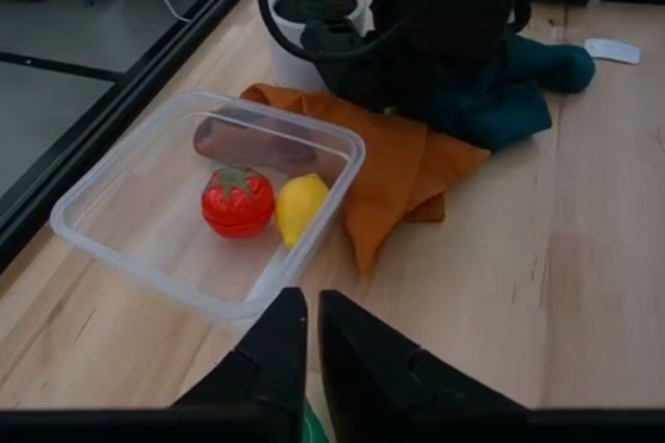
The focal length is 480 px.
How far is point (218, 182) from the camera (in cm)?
35.1
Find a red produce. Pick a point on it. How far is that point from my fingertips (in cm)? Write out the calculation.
Where the fingertips would meet: pixel (312, 316), depth ≈ 11.0 cm
Red produce: pixel (239, 202), depth ≈ 34.0 cm
Ahead = object depth − fingertip depth = 34.0 − 11.0 = 23.0 cm
Right of the fingertips ≈ -3.0 cm
Down from the fingertips ≈ -4.0 cm
Total distance = √(ahead² + right² + down²) = √(23.0² + (-3.0)² + (-4.0)²) = 23.5 cm
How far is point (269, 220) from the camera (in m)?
0.385
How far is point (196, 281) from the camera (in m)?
0.357
